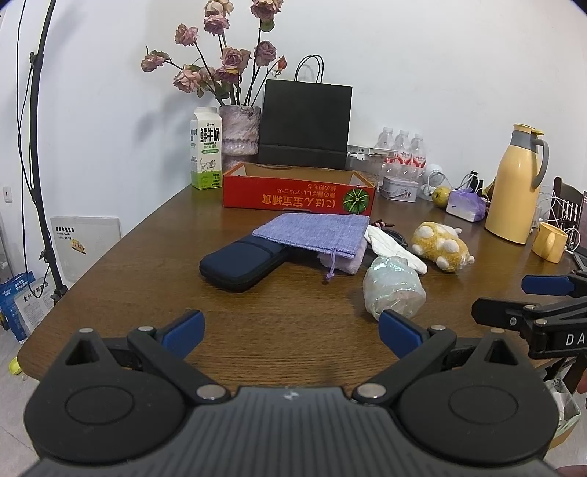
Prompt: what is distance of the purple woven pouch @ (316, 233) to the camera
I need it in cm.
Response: about 35.7 cm

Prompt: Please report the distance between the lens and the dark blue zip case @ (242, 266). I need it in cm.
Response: about 29.9 cm

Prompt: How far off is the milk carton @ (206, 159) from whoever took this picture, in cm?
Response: about 69.8 cm

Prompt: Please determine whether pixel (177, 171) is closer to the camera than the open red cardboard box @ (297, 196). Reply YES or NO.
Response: NO

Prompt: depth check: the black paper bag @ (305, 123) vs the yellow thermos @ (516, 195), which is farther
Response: the black paper bag

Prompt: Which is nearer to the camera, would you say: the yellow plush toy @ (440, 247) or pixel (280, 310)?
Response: pixel (280, 310)

